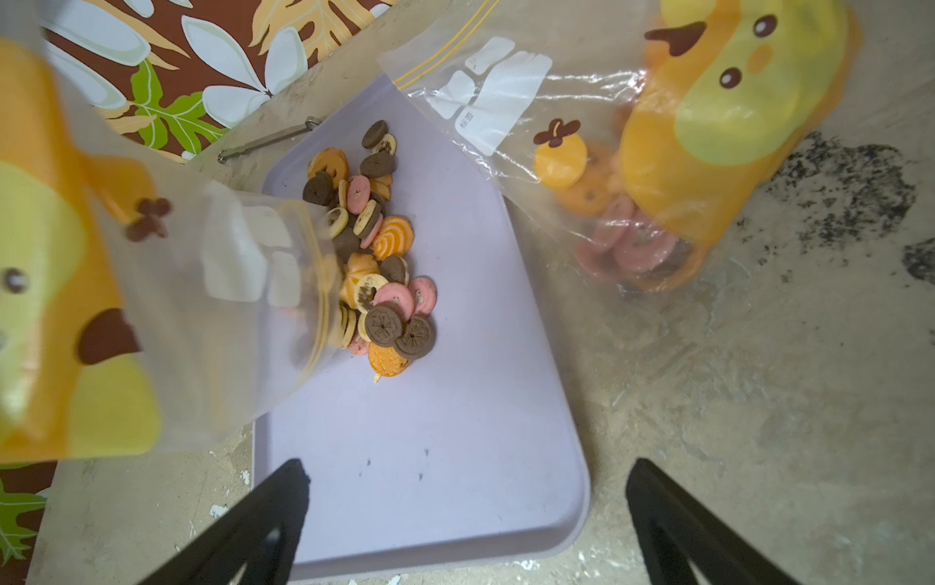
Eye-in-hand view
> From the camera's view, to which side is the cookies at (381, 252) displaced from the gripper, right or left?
left
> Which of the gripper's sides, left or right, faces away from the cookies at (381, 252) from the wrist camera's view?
right
